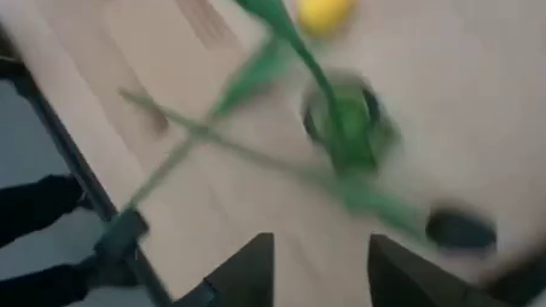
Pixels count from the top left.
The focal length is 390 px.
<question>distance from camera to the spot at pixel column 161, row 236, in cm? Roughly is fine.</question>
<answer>35</answer>
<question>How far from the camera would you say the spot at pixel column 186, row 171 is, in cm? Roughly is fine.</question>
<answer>35</answer>
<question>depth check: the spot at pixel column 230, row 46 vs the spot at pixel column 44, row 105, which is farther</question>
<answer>spot at pixel column 44, row 105</answer>
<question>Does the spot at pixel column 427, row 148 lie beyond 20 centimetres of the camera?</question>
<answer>Yes</answer>
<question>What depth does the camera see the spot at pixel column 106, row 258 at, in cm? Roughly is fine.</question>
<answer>36</answer>
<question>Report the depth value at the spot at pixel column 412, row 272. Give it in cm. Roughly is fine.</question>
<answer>8</answer>
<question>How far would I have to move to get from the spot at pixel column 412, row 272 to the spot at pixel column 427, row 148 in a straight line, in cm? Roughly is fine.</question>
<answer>24</answer>
